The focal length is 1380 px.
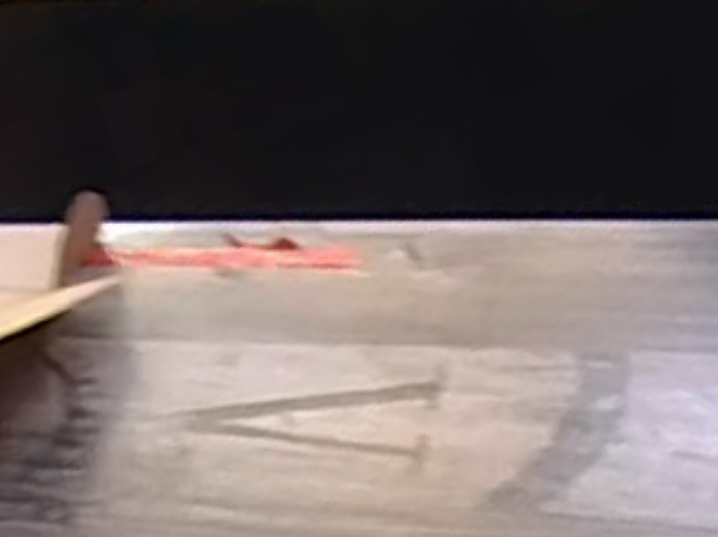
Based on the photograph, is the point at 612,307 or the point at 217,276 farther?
the point at 217,276

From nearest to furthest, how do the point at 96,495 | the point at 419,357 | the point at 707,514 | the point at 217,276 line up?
the point at 707,514
the point at 96,495
the point at 419,357
the point at 217,276

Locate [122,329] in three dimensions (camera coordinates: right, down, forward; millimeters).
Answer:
(-145, 37, 847)

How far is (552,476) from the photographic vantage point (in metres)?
0.687

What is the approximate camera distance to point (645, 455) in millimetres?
692

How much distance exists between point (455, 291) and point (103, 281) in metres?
0.228

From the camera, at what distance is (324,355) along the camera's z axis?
804 mm

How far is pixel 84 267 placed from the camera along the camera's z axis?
0.921m

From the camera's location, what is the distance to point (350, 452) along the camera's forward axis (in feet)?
2.358

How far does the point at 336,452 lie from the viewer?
2.363 feet

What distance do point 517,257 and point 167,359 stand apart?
9.07 inches

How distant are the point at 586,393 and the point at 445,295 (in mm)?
134

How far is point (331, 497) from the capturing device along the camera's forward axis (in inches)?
27.22

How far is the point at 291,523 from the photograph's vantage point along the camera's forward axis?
26.63 inches

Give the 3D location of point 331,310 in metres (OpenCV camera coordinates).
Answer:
(-0.017, 0.025, 0.847)

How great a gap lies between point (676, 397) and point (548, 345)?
3.40 inches

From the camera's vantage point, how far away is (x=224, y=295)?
86.7cm

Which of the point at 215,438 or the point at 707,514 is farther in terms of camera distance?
the point at 215,438

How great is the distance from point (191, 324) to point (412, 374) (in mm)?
151

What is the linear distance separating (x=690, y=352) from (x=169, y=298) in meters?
0.320

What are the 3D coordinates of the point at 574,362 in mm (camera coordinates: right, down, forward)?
(119, 52, 767)

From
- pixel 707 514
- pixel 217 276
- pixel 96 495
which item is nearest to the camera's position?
pixel 707 514
